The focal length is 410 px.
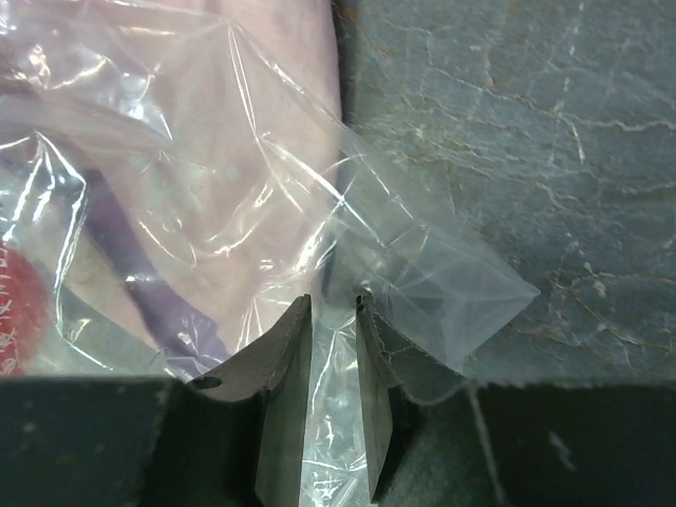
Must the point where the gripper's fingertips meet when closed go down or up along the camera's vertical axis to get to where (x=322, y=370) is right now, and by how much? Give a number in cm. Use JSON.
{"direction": "down", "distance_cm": 2.9}

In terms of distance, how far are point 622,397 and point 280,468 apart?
0.05 m

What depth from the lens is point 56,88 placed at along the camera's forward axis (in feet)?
0.61

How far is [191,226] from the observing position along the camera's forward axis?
0.17 meters

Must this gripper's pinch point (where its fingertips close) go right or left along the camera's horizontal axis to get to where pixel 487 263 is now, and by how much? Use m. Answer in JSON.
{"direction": "right", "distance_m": 0.049}

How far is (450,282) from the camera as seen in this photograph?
5.35 inches

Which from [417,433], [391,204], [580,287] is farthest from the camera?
[391,204]

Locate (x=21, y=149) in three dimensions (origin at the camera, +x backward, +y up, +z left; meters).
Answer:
(-0.204, 0.053, 0.158)

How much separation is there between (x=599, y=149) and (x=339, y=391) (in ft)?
0.39

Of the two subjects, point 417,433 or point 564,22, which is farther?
point 564,22

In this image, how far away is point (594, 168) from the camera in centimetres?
11.3

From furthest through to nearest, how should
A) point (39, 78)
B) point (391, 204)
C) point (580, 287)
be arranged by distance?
point (39, 78) > point (391, 204) > point (580, 287)

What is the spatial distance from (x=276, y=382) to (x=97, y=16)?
170 mm

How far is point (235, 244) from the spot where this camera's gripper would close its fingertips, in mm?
47

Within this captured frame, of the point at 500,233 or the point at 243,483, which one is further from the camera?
the point at 500,233

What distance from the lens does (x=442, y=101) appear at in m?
0.13

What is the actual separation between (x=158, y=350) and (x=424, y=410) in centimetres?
18.4

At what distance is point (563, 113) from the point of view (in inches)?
4.48

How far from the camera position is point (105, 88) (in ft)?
0.57

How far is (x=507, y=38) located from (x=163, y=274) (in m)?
0.16

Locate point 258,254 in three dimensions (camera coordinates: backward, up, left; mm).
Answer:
(-162, 0, 31)

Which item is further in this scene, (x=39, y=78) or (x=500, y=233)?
(x=39, y=78)

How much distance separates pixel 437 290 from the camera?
0.14 metres

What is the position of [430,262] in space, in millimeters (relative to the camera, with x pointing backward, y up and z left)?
(-137, -3, -31)

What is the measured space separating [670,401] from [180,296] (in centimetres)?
18.0

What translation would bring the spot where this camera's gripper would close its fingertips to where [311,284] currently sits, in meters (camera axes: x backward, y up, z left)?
(-0.006, 0.006, 0.008)

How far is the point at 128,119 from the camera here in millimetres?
170
